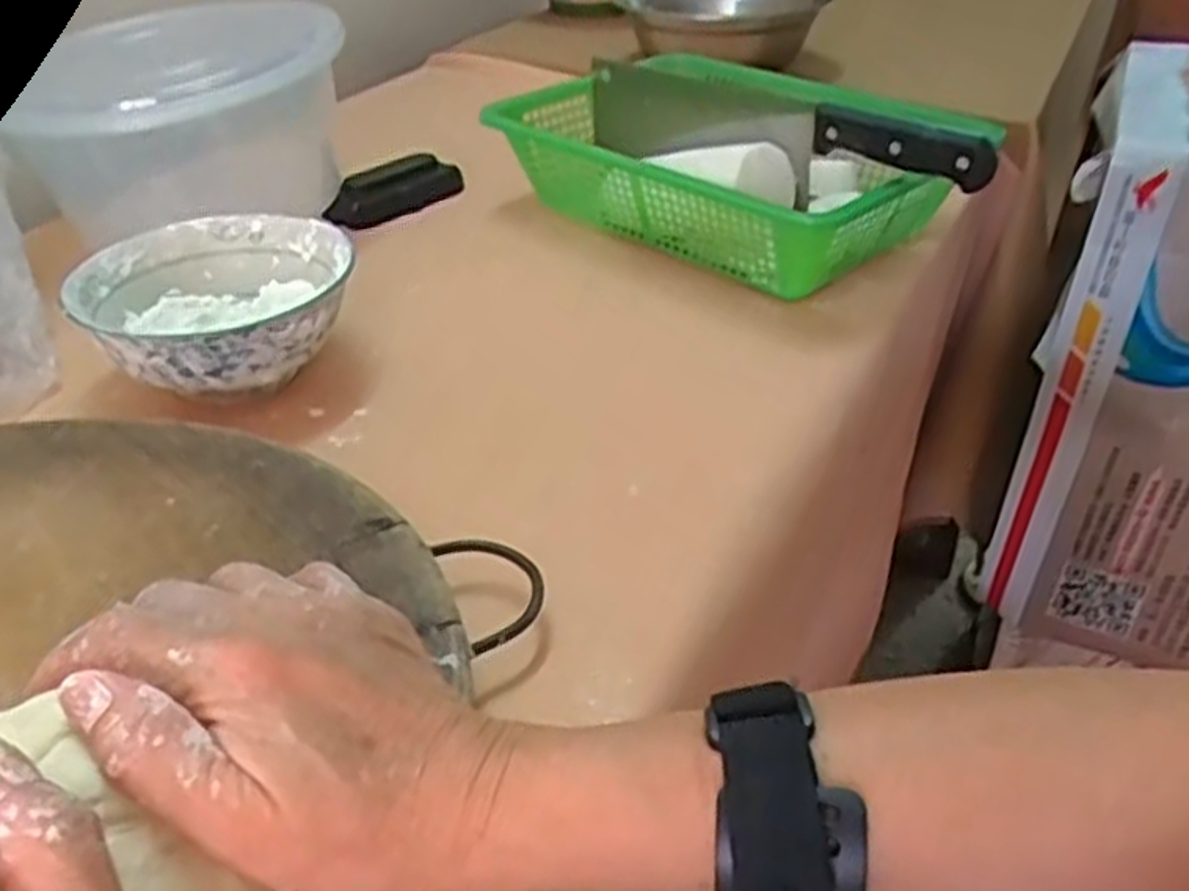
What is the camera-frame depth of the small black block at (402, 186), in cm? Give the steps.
Opposite edges: (322, 217), (459, 169)
Physical span parallel to the image plane: about 11.0 cm
Span in pixels = sqrt((459 - 322)^2 + (217 - 169)^2) = 145 px
Focal length: about 1040 px
Depth = focal length * physical span / span in pixels = 1040 * 11.0 / 145 = 78.9 cm
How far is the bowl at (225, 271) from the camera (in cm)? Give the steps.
Opposite edges: (59, 300), (342, 300)
Physical span parallel to the image plane: about 15.6 cm
Span in pixels = 342 - 59 = 283 px
Depth = focal length * physical span / span in pixels = 1040 * 15.6 / 283 = 57.3 cm
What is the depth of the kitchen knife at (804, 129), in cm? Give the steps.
Opposite edges: (592, 94), (990, 182)
Physical span parallel to the image plane: about 26.7 cm
Span in pixels = sqrt((990 - 592)^2 + (182 - 94)^2) = 408 px
Depth = focal length * physical span / span in pixels = 1040 * 26.7 / 408 = 68.1 cm
